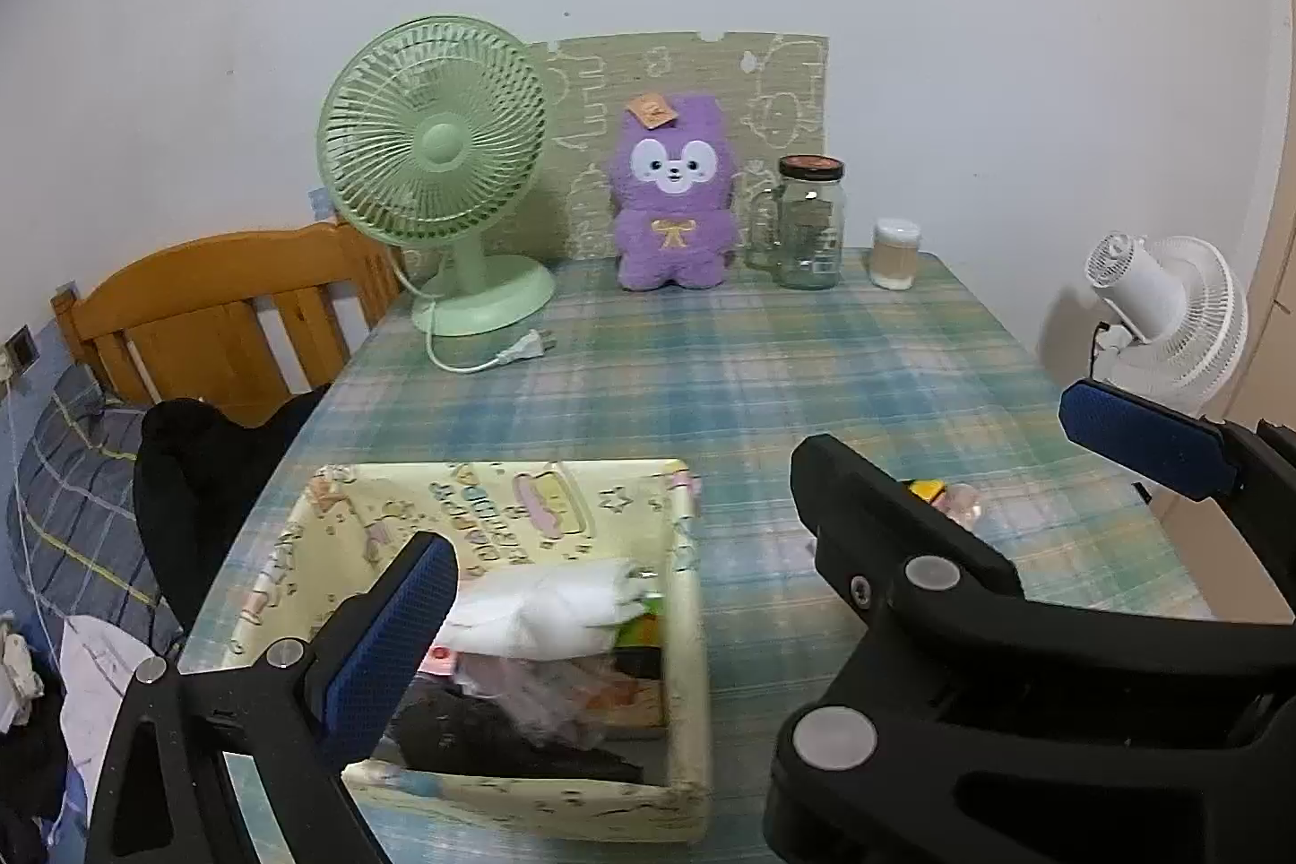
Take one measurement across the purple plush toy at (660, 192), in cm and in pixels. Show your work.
Actual size ≈ 12.6 cm
Edges: (617, 194), (730, 189)
Apparent size = √((730 − 617)² + (194 − 189)²) = 113 px
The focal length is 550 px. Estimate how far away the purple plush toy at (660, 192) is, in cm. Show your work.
Depth = focal length × actual size ÷ apparent size = 550 × 12.6 ÷ 113 = 61.3 cm
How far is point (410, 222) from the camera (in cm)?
44.3
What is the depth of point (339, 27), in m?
0.485
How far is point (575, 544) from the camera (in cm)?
26.8
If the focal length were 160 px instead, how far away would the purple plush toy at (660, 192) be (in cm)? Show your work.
Depth = focal length × actual size ÷ apparent size = 160 × 12.6 ÷ 113 = 17.8 cm
